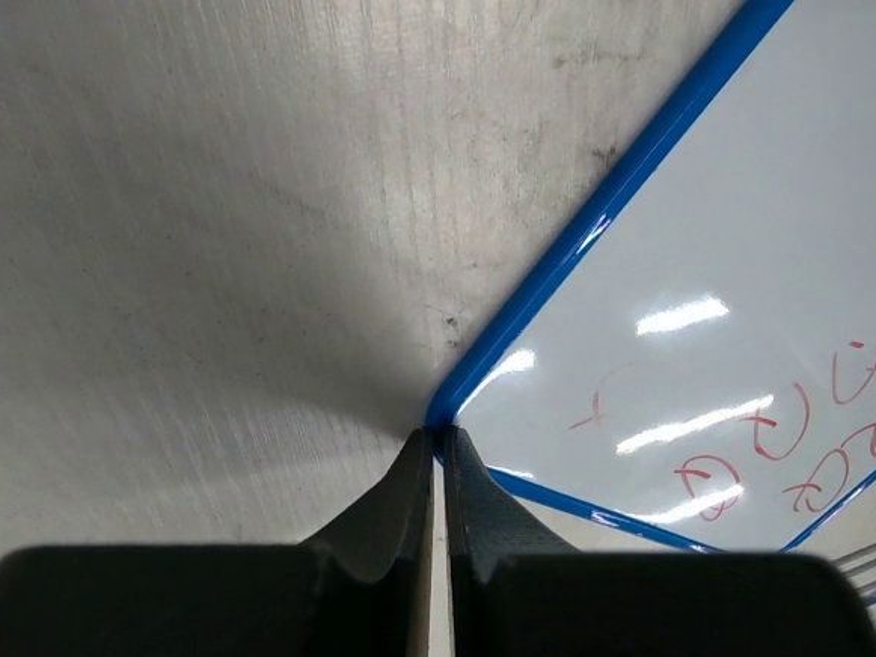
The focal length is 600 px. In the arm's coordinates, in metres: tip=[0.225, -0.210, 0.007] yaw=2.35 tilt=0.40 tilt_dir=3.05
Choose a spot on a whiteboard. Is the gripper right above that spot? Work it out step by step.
Whiteboard: pixel (744, 287)
Where the gripper would land: (419, 433)
Gap right in the picture ≈ 0.087 m
Gap up in the picture ≈ 0.030 m
Picture right, in the arm's axes = (cos(yaw), sin(yaw)) = (cos(2.35), sin(2.35)) = (-0.703, 0.711)
Picture up, in the arm's axes = (-sin(yaw), cos(yaw)) = (-0.711, -0.703)
Move = gap right × picture right + gap up × picture up = 0.087 × (-0.703, 0.711) + 0.030 × (-0.711, -0.703) = (-0.082, 0.041) m
New position = tip + move = (0.225, -0.210) + (-0.082, 0.041) = (0.143, -0.169) m
Length of the move = √((-0.082)² + 0.041²) = 0.092 m
Lined up (within 0.02 m)? 0.092 ≥ 0.02, so no
